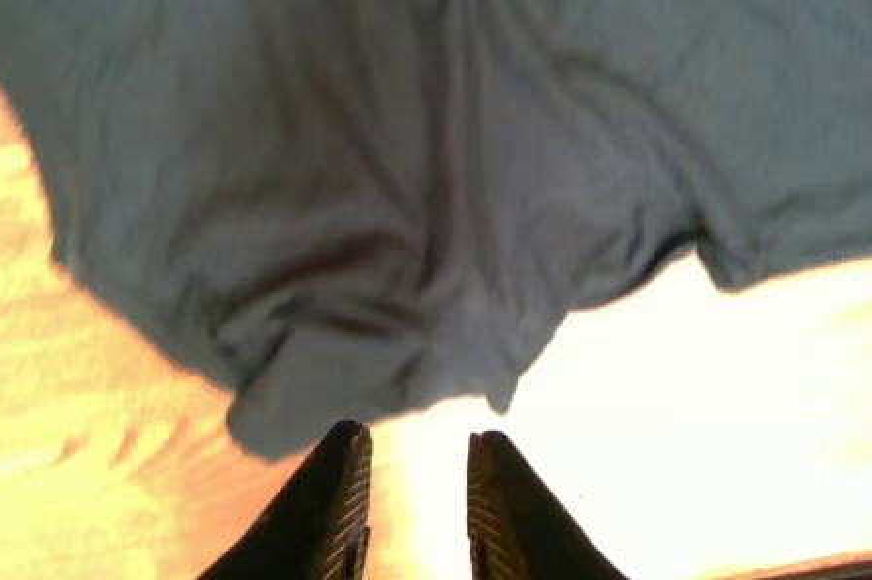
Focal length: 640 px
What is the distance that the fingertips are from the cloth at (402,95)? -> 7.5 in
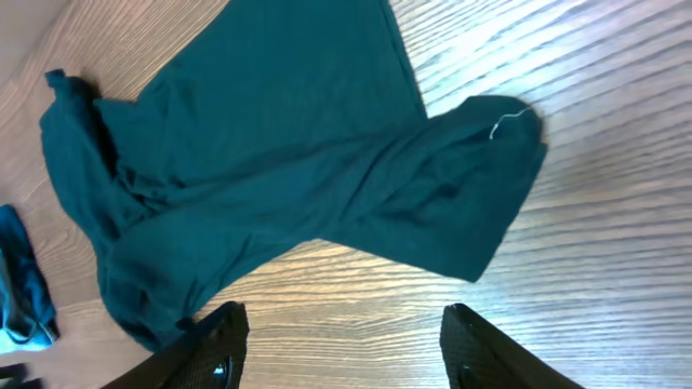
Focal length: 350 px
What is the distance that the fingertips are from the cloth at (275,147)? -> 10.0 in
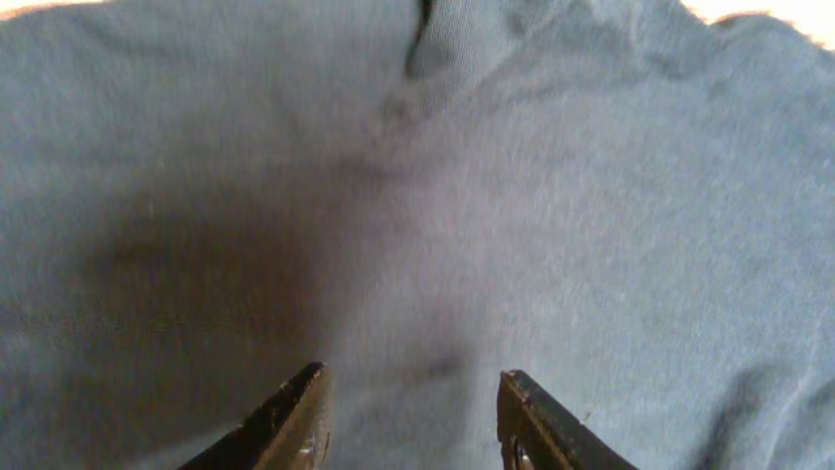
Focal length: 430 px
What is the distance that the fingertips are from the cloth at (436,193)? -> 2.0 in
